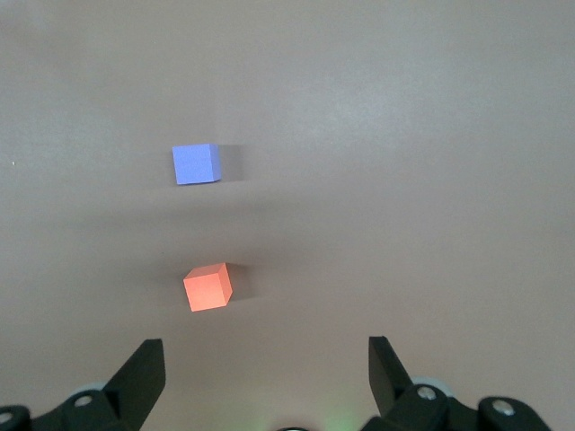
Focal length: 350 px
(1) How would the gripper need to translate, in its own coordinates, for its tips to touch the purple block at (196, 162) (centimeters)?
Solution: Left by 13 centimetres, up by 10 centimetres, forward by 39 centimetres
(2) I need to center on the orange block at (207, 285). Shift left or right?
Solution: Left
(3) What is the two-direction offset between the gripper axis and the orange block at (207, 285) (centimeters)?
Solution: Left by 12 centimetres, down by 11 centimetres
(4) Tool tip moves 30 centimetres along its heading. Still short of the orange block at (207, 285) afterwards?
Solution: Yes
